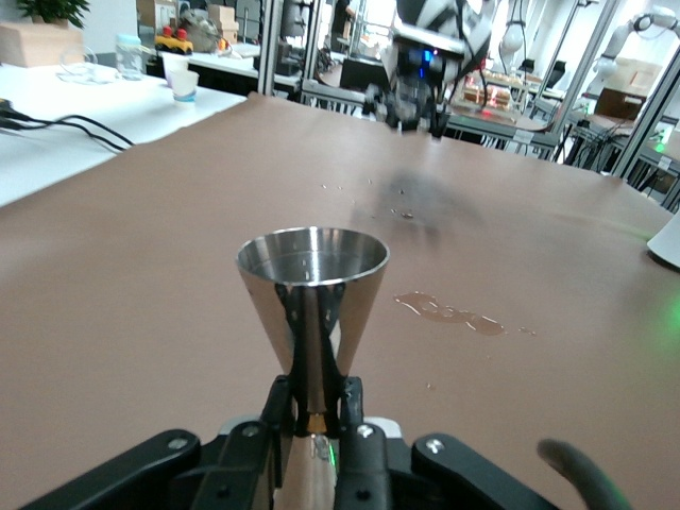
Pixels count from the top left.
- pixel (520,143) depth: 187 cm
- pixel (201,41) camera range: 202 cm
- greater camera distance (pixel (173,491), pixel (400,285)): pixel (400,285)
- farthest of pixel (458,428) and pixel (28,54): pixel (28,54)
